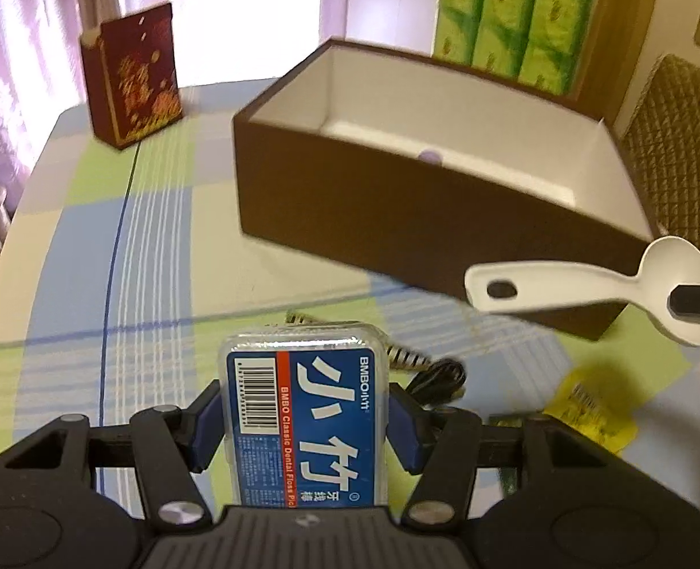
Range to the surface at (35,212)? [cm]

~36.2 cm.

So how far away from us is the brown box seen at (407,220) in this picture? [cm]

~31.0 cm.

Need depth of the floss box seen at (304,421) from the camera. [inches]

~4.7 in.

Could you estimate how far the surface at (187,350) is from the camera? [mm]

~290 mm.

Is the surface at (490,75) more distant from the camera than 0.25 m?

Yes.

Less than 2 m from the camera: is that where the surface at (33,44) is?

Yes.

